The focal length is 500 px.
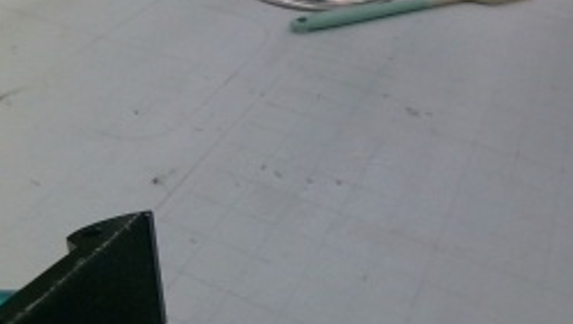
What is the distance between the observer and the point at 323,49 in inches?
13.45

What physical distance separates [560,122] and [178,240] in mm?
225

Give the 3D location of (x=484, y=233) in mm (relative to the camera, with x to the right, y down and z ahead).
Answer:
(93, 33, 222)

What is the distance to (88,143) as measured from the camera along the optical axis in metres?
0.276

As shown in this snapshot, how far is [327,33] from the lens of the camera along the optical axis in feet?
1.169

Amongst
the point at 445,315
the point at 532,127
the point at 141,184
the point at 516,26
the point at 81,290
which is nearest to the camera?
the point at 81,290

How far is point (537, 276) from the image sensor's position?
0.668 ft

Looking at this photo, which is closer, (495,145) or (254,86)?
(495,145)

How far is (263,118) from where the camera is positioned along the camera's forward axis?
28.8cm

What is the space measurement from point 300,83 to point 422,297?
0.528 feet

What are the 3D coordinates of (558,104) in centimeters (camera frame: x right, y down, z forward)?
(16.8, -3.6, 29.3)

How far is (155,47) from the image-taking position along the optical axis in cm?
34.5

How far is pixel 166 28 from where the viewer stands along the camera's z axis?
36.2cm

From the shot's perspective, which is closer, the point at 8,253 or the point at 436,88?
the point at 8,253

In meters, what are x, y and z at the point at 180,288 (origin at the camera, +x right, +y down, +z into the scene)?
(-0.043, 0.052, 0.208)

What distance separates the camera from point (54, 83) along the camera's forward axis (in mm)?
316

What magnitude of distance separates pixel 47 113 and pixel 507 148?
0.836 ft

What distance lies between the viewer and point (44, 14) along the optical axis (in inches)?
14.83

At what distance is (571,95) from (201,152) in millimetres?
230

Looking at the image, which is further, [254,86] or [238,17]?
[238,17]

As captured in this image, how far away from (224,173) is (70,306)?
0.186 metres

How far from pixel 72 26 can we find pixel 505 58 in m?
0.295

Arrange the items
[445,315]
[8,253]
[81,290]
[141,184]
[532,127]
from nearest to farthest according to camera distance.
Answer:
[81,290] < [445,315] < [8,253] < [141,184] < [532,127]
